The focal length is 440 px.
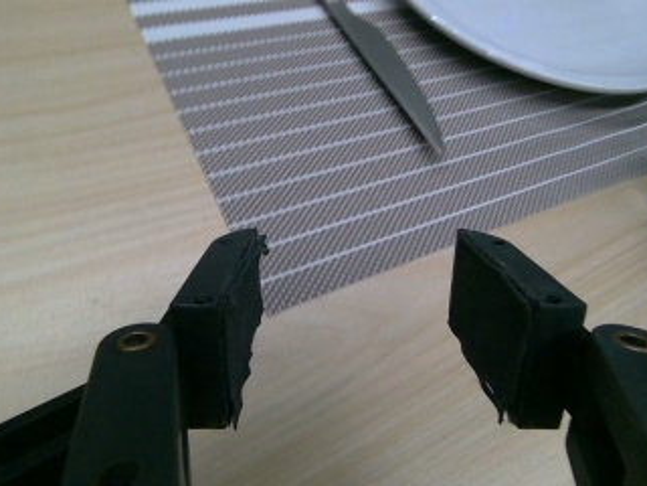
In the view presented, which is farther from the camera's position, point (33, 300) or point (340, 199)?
point (340, 199)

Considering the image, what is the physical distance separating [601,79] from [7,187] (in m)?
0.28

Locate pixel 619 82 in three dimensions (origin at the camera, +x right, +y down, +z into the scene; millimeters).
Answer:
(152, -82, 224)

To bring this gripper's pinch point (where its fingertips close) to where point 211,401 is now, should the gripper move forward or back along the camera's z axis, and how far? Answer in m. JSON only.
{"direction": "back", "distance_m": 0.038}

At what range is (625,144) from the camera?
8.88 inches

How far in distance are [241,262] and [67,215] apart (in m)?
0.10

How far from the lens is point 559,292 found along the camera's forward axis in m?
0.07

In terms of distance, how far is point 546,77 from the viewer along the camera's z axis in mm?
217

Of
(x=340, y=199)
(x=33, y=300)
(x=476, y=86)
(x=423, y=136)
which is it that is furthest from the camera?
(x=476, y=86)

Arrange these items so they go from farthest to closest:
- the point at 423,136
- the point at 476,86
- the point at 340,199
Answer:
the point at 476,86 → the point at 423,136 → the point at 340,199

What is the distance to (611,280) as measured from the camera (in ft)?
0.59

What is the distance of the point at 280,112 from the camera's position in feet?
0.66

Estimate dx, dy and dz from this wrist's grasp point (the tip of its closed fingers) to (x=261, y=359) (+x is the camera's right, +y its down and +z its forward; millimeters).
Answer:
(-29, 30, 28)

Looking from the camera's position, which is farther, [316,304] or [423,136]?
[423,136]

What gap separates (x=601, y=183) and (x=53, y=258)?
234 millimetres

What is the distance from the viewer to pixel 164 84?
199 millimetres

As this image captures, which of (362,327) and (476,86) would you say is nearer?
(362,327)

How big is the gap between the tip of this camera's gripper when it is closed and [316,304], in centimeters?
4.4

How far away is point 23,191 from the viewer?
0.16 metres

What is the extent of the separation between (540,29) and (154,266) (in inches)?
10.19

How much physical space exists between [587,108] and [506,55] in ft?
0.19

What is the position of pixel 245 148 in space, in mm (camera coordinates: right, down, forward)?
(-33, -40, 186)

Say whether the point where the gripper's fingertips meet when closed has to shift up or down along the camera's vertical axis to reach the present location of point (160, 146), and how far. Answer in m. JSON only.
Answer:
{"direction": "up", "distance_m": 0.047}

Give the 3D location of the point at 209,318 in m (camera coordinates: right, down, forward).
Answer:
(-0.019, 0.013, 0.072)

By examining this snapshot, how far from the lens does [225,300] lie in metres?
0.07

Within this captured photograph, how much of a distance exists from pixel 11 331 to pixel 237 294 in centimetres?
9.8

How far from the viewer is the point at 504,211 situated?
189 millimetres
